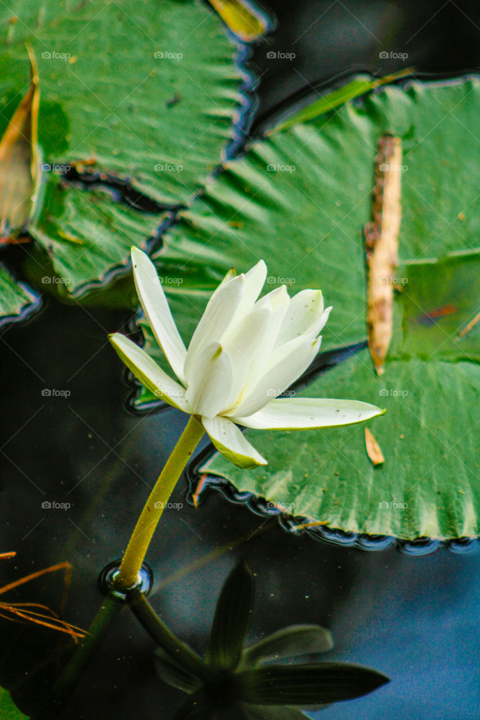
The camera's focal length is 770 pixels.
The white lotus flower sits 28.3 centimeters from the camera.
A string stretched from the point at x=66, y=436 to the green stem at pixel x=157, y=503 would measure 9.7 centimeters.
The distance between the camera and the green stem at pixel x=157, y=503 comes out to 30.9 centimeters.
Ranking the point at x=218, y=563 and the point at x=66, y=251 by depth, the farther comes out as the point at x=66, y=251.
Seen from the camera, the point at x=66, y=436 lies at a depth of 38.7 centimeters.
The estimated depth of the point at x=43, y=478 from the camera is 37.1 centimeters.
The segment joining the point at x=43, y=478 and the white lotus flower at pixel x=237, y=360 has a length of 14.1 centimeters.
